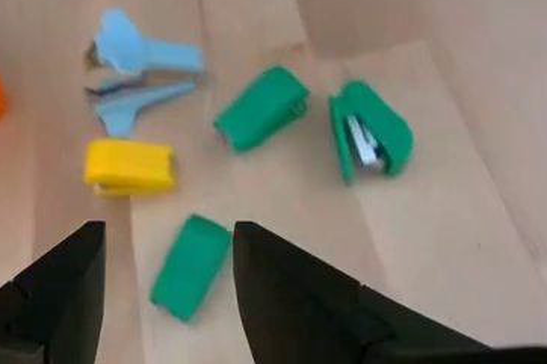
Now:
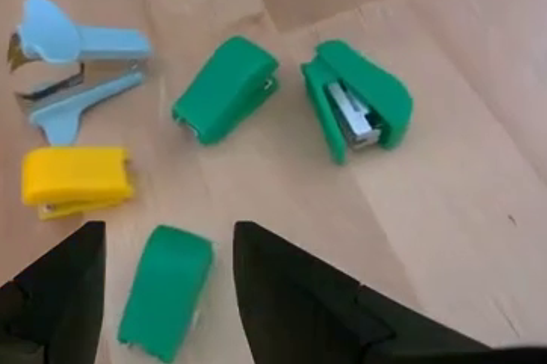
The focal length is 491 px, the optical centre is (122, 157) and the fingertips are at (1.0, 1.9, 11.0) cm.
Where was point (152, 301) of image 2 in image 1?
[180, 273]
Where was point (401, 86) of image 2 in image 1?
[406, 128]
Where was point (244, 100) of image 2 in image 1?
[276, 120]
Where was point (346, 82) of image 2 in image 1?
[362, 117]
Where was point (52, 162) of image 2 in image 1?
[110, 151]
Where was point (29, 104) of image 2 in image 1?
[95, 99]
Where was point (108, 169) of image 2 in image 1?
[155, 163]
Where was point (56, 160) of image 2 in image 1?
[113, 151]
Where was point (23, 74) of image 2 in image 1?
[94, 74]
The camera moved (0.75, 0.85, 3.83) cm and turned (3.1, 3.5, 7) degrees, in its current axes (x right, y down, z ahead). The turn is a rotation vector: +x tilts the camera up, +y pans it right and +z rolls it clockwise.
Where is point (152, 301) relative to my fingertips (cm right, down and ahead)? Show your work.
In image 1: (180, 273)
Lens distortion: small
With the camera's turn undone = (180, 273) rotated by (-3.1, -3.5, -7) degrees = (166, 294)
Shift in x = 166 - 152 = 14 px
Pixels from centre = 166 - 122 = 44 px
Depth = (focal length × move right - pixels from centre × move ahead) / shift = (491 × 0.75 - 44 × 3.83) / 14 = (368.25 - 168.52) / 14 = 199.73 / 14 = 14.3 cm
Right of the camera = (x - centre x) × depth / focal length = (152 - 122) × 14.3 / 491 = 0.9 cm
Down from the camera = (y - centre y) × depth / focal length = (301 - 157) × 14.3 / 491 = 4.2 cm
From the fingertips = (right, down, depth) - fingertips = (0.9, 4.2, 14.3) - (1.0, 1.9, 11.0) = (-0.1, 2.3, 3.3) cm
Between the fingers? no
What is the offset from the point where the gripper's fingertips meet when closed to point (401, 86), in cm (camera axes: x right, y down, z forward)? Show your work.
In image 1: (406, 128)
Lens distortion: small
With the camera's turn undone = (406, 128) rotated by (-3.1, -3.5, -7) degrees = (363, 124)
Shift in x = 363 - 401 = -38 px
Pixels from centre = 363 - 122 = 241 px
Depth = (focal length × move right - pixels from centre × move ahead) / shift = (491 × 0.75 - 241 × 3.83) / (-38) = (368.25 - 923.03) / (-38) = -554.78 / (-38) = 14.6 cm
Right of the camera = (x - centre x) × depth / focal length = (401 - 122) × 14.6 / 491 = 8.3 cm
Down from the camera = (y - centre y) × depth / focal length = (86 - 157) × 14.6 / 491 = -2.1 cm
From the fingertips = (right, down, depth) - fingertips = (8.3, -2.1, 14.6) - (1.0, 1.9, 11.0) = (7.3, -4.0, 3.6) cm
Between the fingers? no
